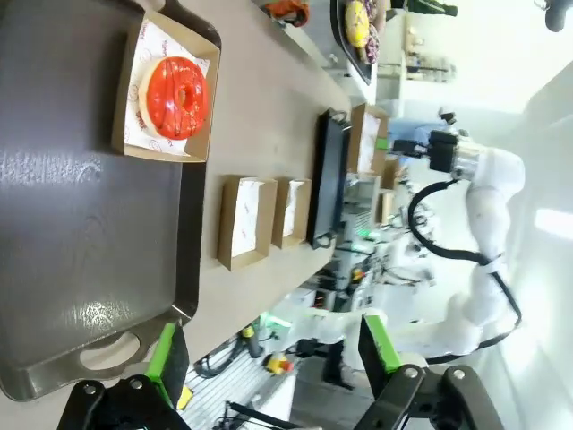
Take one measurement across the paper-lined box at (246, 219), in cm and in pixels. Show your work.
True size: about 15.4 cm
Opposite edges: (241, 267), (251, 177)
Size in pixels = sqrt((251 - 241)^2 + (267 - 177)^2) = 91 px
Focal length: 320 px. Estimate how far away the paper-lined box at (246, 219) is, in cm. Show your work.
Distance = focal length * true size / size in pixels = 320 * 15.4 / 91 = 54.2 cm
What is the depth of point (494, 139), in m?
3.715
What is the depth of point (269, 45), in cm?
54.8
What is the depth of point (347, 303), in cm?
270.2
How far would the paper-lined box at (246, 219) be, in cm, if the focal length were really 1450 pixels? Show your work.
Distance = focal length * true size / size in pixels = 1450 * 15.4 / 91 = 245.4 cm
